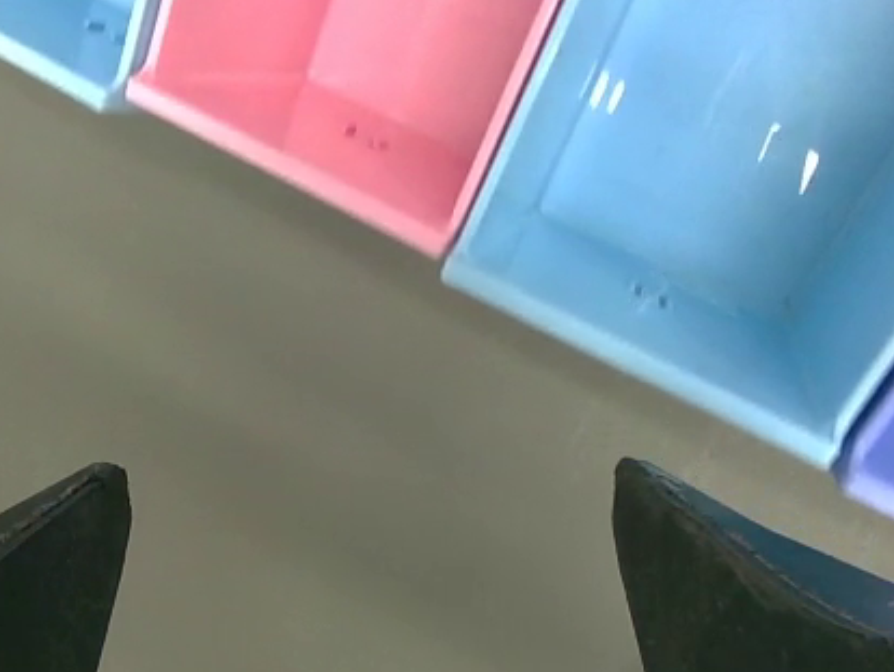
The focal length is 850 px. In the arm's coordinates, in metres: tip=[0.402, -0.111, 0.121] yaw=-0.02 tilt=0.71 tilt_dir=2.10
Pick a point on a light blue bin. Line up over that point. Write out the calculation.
Light blue bin: at (769, 137)
Spot straight below the gripper: (516, 350)
Error right in the image ≈ 0.058 m
Error up in the image ≈ 0.058 m
Image right, in the arm's axes = (cos(yaw), sin(yaw)) = (cos(-0.02), sin(-0.02)) = (1.000, -0.020)
Image up, in the arm's axes = (-sin(yaw), cos(yaw)) = (0.020, 1.000)
Move = error right · image right + error up · image up = 0.058 · (1.000, -0.020) + 0.058 · (0.020, 1.000) = (0.059, 0.057) m
Target = tip + move = (0.402, -0.111) + (0.059, 0.057) = (0.461, -0.054) m
Length of the move = √(0.059² + 0.057²) = 0.082 m
Already lined up (within 0.02 m)? 0.082 ≥ 0.02, so no
